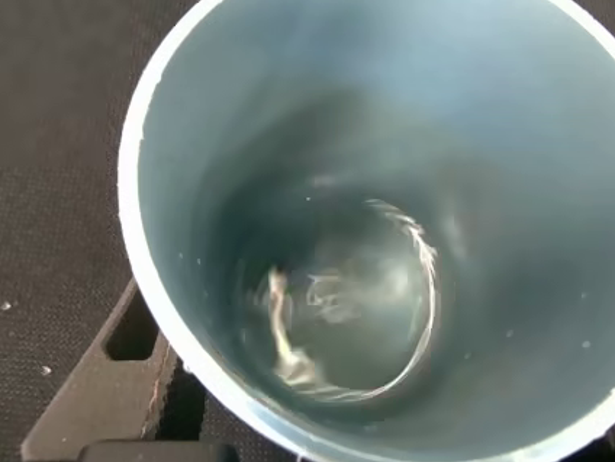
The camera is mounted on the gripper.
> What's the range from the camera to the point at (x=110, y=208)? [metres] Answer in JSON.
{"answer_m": 0.165}
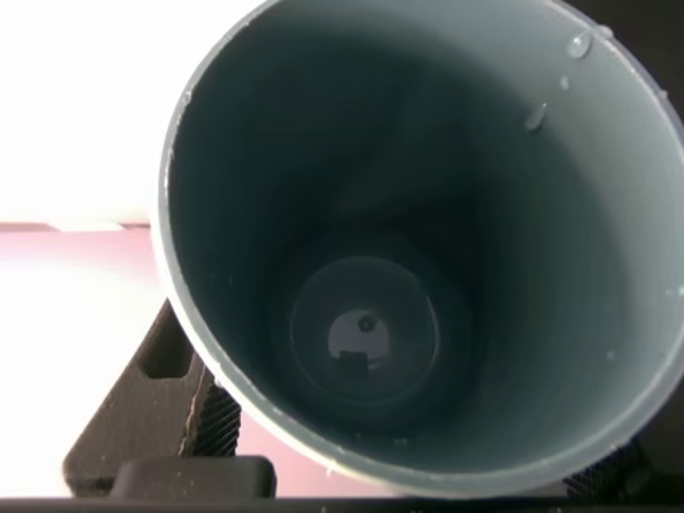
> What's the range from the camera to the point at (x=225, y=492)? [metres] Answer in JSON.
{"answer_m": 0.064}
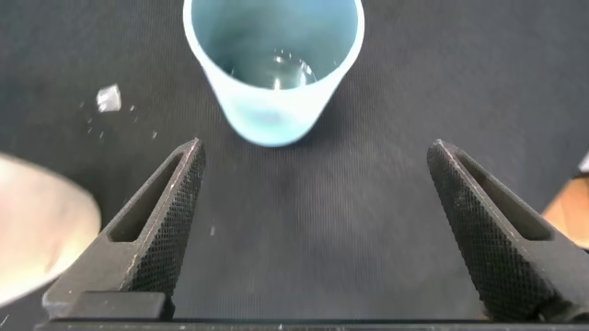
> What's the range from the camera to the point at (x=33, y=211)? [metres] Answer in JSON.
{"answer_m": 0.127}
